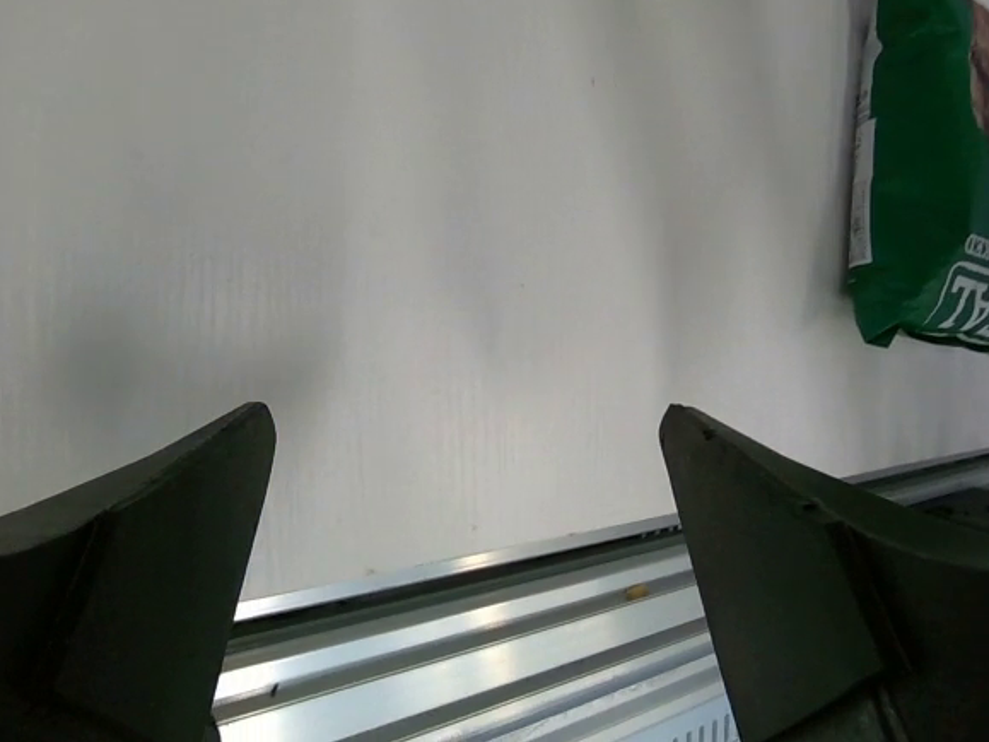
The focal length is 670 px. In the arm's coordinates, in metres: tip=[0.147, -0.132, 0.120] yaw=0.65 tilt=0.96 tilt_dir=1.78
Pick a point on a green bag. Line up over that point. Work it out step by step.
Green bag: at (940, 135)
Spot straight below the gripper: (313, 382)
Offset right in the image ≈ 0.358 m
Offset up in the image ≈ 0.135 m
Image right, in the arm's axes = (cos(yaw), sin(yaw)) = (cos(0.65), sin(0.65)) = (0.796, 0.605)
Image up, in the arm's axes = (-sin(yaw), cos(yaw)) = (-0.605, 0.796)
Move = offset right × image right + offset up × image up = 0.358 × (0.796, 0.605) + 0.135 × (-0.605, 0.796) = (0.203, 0.324) m
Target = tip + move = (0.147, -0.132) + (0.203, 0.324) = (0.350, 0.192) m
Length of the move = √(0.203² + 0.324²) = 0.382 m
Lined up already (within 0.02 m)? 0.382 ≥ 0.02, so no
